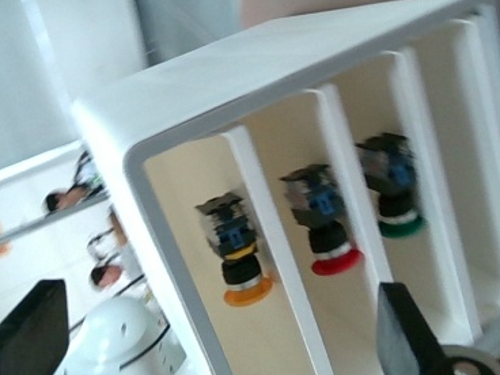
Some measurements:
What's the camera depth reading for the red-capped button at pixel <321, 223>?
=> around 15.1 in
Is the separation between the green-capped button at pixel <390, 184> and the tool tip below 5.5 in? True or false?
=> false
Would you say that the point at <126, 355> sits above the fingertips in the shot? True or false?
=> false
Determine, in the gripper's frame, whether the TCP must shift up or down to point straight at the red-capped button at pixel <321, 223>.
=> down
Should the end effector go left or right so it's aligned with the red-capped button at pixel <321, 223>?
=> right
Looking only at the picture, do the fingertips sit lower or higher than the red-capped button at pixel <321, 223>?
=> lower
